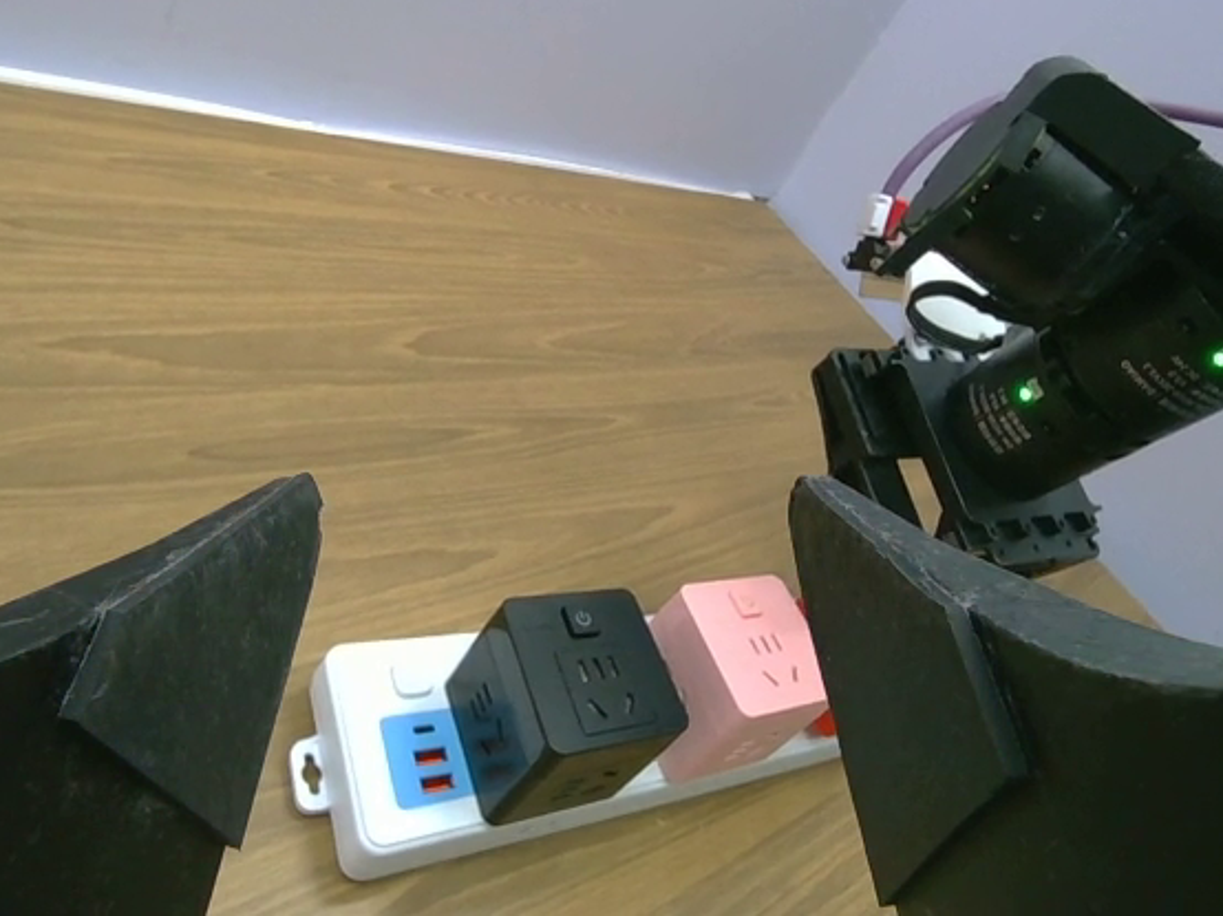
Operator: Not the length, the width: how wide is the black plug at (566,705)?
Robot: 3.1 inches
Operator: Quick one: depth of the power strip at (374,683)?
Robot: 12.8 inches
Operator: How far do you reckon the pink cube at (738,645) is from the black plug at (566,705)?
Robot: 3.4 inches
